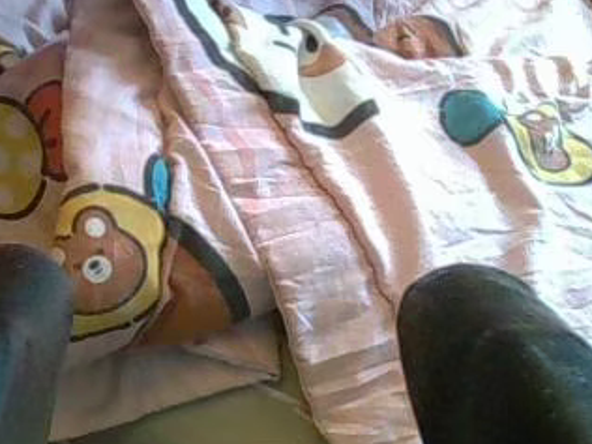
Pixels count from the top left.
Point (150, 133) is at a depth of 375 mm.
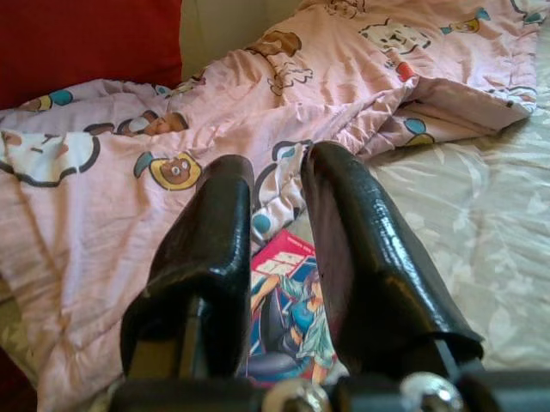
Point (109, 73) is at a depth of 716 mm.
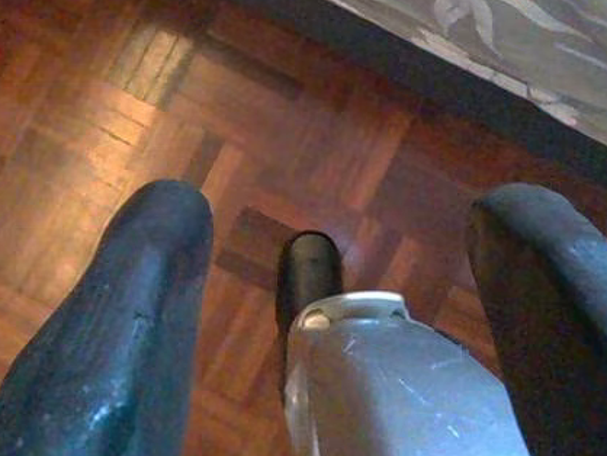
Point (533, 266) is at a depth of 80 mm.
